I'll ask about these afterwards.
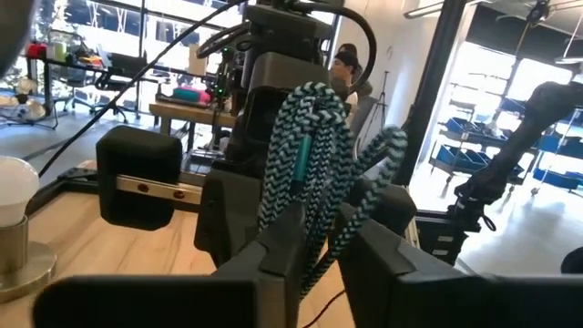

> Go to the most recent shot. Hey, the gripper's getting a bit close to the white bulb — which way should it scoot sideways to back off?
right
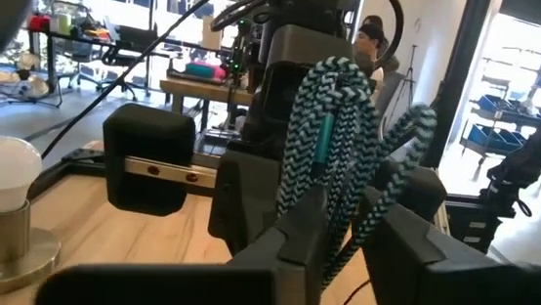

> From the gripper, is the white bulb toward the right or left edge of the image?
left
